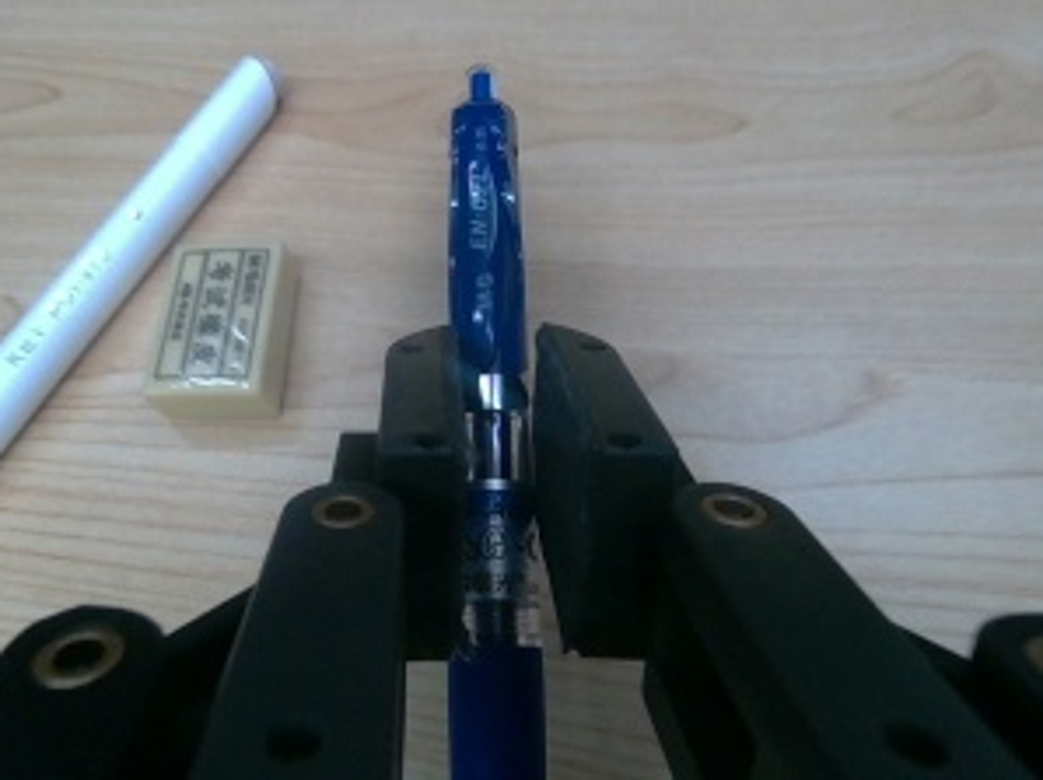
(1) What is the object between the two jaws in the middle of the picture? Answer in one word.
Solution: Pen
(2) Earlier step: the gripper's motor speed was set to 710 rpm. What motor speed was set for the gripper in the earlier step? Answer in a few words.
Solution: 710 rpm
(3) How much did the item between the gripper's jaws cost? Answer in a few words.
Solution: Can't tell from the photo.
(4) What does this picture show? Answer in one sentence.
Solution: A black gripper is positioned around a blue pen on a light wood-grain surface, with an eraser and a white stick-like object to the left.
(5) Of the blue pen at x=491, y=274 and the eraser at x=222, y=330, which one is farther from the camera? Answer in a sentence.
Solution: Measured from the camera, the farther of the eraser at x=222, y=330 and the blue pen at x=491, y=274 is the eraser.
